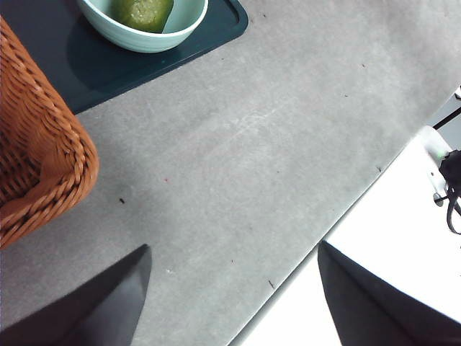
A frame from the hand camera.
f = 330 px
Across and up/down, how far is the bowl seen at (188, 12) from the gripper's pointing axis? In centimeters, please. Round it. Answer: To line the gripper up with the bowl seen at (188, 12) in its own frame, it should move 5 cm to the left and 11 cm up.
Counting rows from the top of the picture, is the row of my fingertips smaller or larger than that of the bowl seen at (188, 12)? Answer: The row number is larger for the fingertips.
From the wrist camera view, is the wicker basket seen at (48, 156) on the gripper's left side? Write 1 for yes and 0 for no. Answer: 1
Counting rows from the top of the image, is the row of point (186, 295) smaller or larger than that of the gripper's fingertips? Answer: The row number is larger for point (186, 295).
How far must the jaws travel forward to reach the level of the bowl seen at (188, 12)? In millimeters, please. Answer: The gripper's remaining advance to be level with the bowl seen at (188, 12) is 259 mm.
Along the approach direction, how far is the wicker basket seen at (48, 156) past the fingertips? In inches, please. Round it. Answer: Projected onto the approach axis, the distance from the fingertips to the wicker basket seen at (48, 156) comes to 5 in.
